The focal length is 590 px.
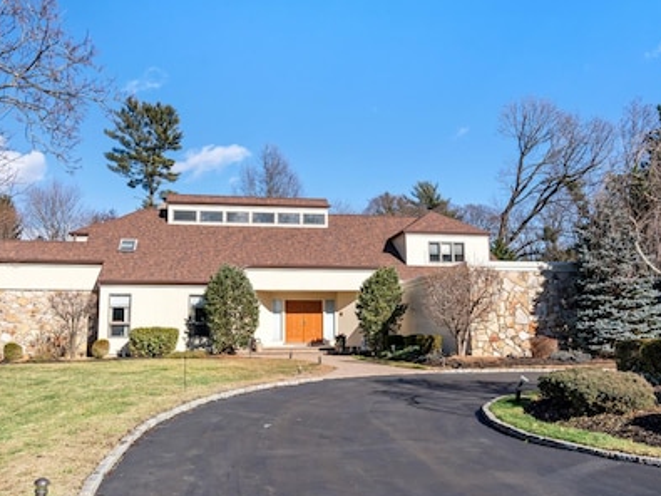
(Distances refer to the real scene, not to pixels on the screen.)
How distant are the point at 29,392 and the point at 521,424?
10721 millimetres

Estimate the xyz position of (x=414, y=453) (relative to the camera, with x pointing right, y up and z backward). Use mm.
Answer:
(1112, -2744, -7878)

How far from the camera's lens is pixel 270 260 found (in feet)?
85.6

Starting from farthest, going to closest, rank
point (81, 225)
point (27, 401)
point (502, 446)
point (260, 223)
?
point (81, 225)
point (260, 223)
point (27, 401)
point (502, 446)

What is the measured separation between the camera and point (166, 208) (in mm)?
28886

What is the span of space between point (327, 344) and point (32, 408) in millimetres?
16726

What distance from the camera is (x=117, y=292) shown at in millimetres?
23164

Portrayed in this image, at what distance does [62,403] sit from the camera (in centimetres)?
1186

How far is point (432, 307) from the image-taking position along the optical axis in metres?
20.5

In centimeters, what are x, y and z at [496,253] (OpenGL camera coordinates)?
(949, -35, -3424)

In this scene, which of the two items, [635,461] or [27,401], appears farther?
[27,401]

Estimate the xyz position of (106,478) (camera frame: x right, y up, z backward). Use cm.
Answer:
(-258, -264, -663)

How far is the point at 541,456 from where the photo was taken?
770 centimetres

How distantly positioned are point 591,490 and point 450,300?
13.6 metres

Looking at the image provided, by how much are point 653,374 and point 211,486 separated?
10.8 meters

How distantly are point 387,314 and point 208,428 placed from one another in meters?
14.4

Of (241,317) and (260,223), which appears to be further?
(260,223)

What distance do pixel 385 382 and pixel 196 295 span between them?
11122 millimetres

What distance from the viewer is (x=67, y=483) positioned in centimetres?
626

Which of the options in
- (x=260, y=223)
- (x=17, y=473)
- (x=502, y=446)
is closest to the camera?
(x=17, y=473)

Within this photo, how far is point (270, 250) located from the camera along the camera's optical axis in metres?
26.9

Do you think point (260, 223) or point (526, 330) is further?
point (260, 223)

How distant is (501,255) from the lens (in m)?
34.2
